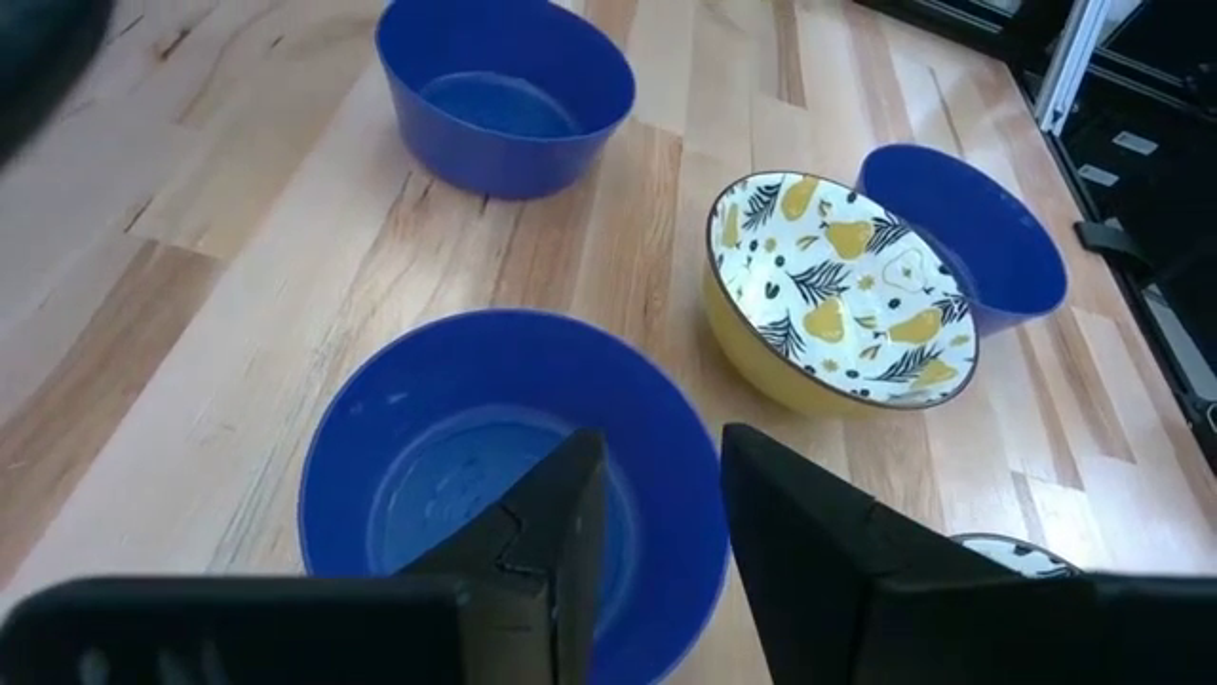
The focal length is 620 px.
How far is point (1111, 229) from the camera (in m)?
0.454
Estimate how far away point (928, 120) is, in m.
0.488
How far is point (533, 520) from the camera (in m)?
0.070
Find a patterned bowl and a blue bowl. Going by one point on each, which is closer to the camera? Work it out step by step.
Patterned bowl: at (839, 314), depth ≈ 30.0 cm
Blue bowl: at (508, 75), depth ≈ 34.4 cm
Compare the depths: 30.0 < 34.4
Closer to the camera: patterned bowl
